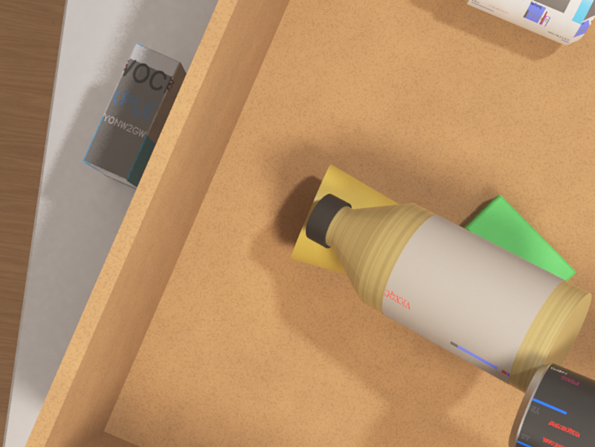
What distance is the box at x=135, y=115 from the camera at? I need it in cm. 70.9 cm.
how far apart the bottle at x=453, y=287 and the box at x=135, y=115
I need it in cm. 21.2 cm.
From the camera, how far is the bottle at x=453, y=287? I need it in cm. 65.2 cm.
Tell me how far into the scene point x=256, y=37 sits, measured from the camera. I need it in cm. 71.8 cm.
